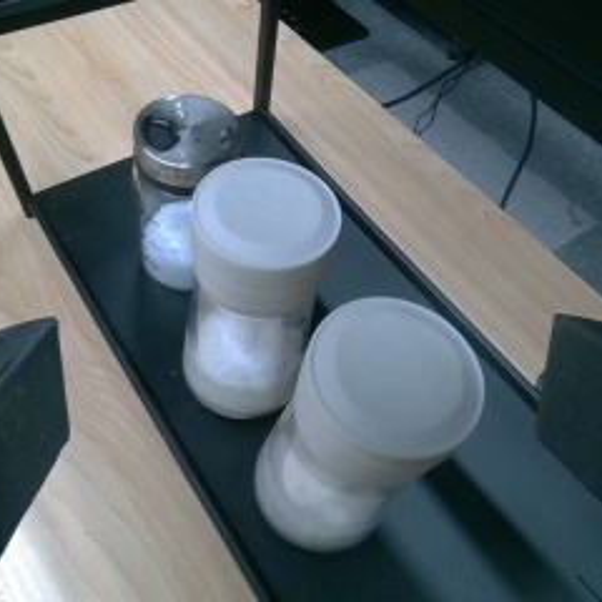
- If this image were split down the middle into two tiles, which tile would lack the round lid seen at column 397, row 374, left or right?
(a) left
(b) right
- a
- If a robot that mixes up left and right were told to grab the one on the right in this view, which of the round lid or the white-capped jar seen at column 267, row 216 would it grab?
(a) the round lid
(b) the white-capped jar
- b
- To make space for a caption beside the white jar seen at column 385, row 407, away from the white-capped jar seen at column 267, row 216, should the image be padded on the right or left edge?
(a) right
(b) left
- a
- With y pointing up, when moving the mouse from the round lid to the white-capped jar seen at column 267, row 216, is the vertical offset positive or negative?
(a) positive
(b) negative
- a
